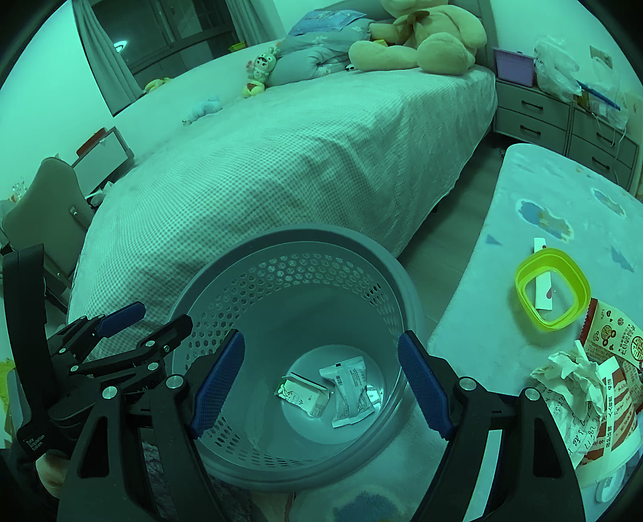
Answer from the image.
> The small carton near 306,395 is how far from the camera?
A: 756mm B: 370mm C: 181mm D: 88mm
B
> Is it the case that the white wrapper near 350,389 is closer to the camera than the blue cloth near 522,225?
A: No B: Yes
A
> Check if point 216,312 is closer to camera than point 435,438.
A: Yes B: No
B
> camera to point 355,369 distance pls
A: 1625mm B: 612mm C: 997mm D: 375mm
D
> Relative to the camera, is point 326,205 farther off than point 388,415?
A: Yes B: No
A
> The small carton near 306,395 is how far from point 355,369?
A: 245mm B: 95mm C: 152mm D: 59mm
B
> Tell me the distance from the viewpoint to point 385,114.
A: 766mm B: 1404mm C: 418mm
C
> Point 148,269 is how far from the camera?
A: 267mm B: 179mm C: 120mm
A
